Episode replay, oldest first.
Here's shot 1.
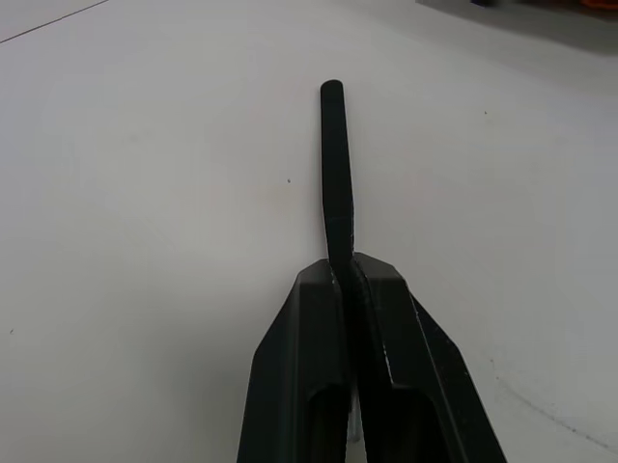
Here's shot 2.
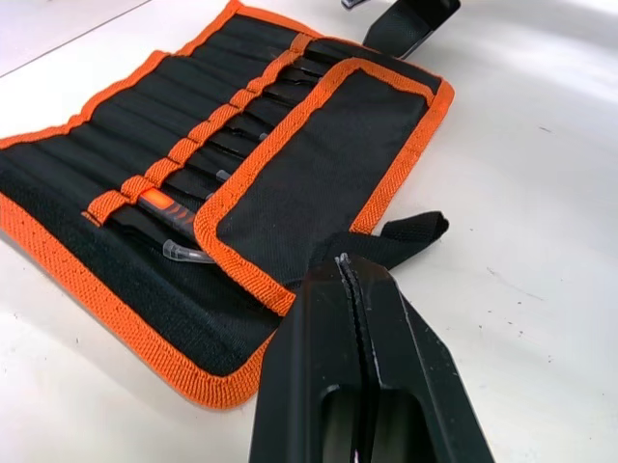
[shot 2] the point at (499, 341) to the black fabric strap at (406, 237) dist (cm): 5.1
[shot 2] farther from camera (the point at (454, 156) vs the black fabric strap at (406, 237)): point at (454, 156)
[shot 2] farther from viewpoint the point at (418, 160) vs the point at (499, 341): point at (418, 160)
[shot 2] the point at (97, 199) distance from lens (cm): 15.8
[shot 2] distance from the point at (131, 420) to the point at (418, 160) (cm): 16.4
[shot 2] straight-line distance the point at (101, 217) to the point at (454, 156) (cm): 16.6
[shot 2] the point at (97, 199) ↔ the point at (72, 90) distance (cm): 10.6
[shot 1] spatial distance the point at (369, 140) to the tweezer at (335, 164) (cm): 1.8
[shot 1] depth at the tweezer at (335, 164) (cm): 12.1
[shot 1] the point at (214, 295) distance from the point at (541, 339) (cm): 8.5
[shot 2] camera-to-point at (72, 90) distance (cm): 22.2
